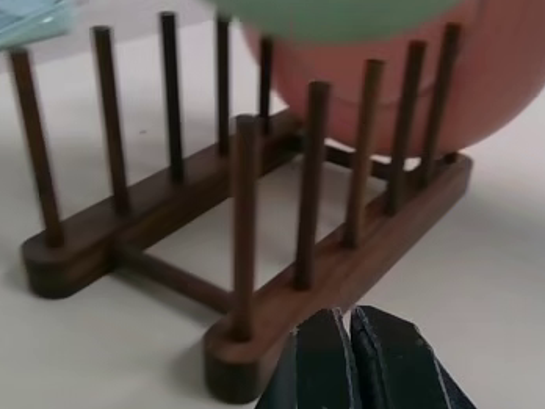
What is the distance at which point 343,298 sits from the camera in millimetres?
245

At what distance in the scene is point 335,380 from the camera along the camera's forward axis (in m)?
0.07

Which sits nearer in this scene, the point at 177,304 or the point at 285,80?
the point at 177,304

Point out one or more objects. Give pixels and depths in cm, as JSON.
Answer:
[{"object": "pink plate", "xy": [478, 55], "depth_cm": 28.2}]

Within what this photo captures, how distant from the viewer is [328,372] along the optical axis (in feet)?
0.24

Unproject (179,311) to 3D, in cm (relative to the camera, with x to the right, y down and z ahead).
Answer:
(-3.7, 4.3, 24.7)

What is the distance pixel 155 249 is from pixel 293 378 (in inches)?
8.64

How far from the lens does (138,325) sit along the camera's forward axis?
23.8 centimetres

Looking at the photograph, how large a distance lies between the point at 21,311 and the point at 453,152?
0.23m

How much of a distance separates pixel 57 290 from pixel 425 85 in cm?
18.7

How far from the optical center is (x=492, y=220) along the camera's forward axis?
0.32m

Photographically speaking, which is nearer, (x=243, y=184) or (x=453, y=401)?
(x=453, y=401)

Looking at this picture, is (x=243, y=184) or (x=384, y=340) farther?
(x=243, y=184)

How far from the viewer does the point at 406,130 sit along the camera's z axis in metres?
0.27

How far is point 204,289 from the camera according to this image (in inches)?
9.41

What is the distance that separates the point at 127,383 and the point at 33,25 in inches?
16.59

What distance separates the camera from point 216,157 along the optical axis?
331 mm

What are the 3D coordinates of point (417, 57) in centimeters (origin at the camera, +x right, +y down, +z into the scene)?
(5.8, -5.8, 25.2)
